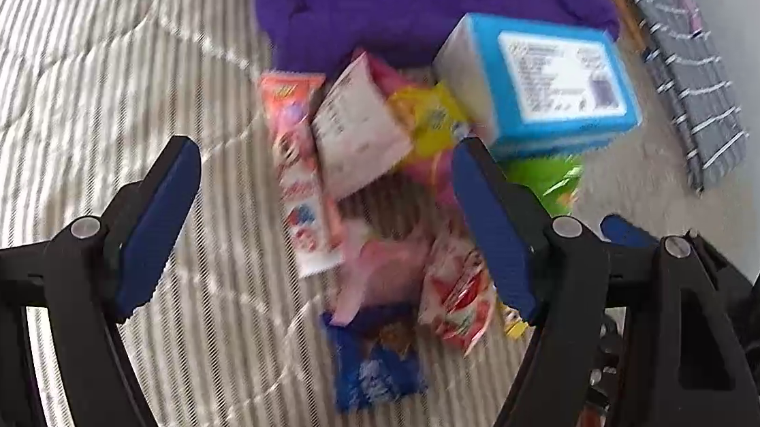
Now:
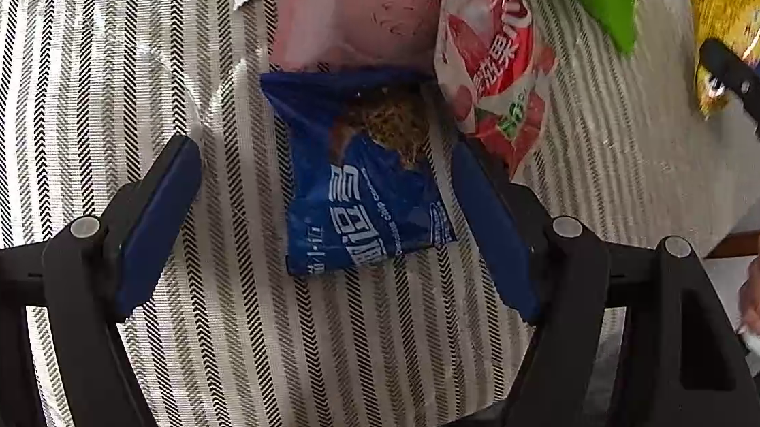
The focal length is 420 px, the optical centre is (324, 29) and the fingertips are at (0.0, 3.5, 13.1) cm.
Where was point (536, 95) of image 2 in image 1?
[485, 303]
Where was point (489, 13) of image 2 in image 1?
[455, 269]
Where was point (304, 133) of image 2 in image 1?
[346, 346]
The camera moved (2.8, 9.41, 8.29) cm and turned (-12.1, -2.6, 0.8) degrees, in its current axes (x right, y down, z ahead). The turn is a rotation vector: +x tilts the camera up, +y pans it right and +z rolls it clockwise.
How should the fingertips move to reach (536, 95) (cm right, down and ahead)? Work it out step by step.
Match in image 1: (485, 303)
Lens distortion: too large to triangulate
Estimated depth ≈ 14.4 cm
Right of the camera ≈ 8.1 cm
Down from the camera ≈ 2.5 cm
From the fingertips = (right, down, depth) − fingertips = (8.1, 2.5, 14.4) − (0.0, 3.5, 13.1) = (8.1, -1.0, 1.3) cm
Would closing now pinch that exact spot? no
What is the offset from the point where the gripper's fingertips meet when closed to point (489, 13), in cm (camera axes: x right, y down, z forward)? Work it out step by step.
Match in image 1: (455, 269)
Lens distortion: too large to triangulate
Estimated depth ≈ 13.6 cm
Right of the camera ≈ 5.6 cm
Down from the camera ≈ -0.5 cm
From the fingertips = (right, down, depth) − fingertips = (5.6, -0.5, 13.6) − (0.0, 3.5, 13.1) = (5.6, -4.0, 0.5) cm
Would closing now pinch that exact spot? no
